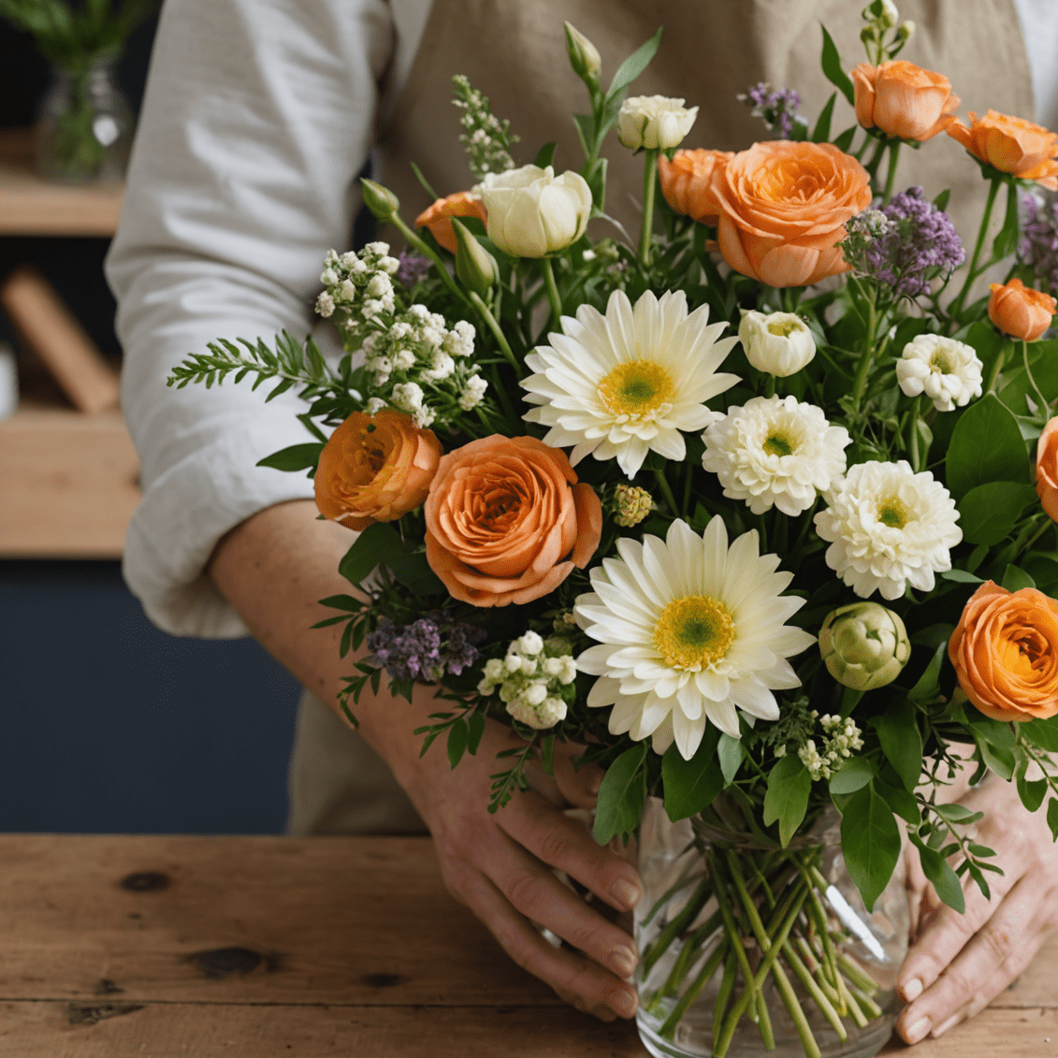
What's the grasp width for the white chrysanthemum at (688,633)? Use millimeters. About 84mm
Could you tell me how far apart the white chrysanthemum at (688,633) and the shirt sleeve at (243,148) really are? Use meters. About 0.490m
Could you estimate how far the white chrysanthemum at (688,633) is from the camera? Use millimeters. About 901mm
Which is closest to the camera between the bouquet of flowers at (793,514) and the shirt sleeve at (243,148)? The bouquet of flowers
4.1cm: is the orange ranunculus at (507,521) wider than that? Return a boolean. True
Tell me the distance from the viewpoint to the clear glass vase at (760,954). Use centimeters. About 101.4cm
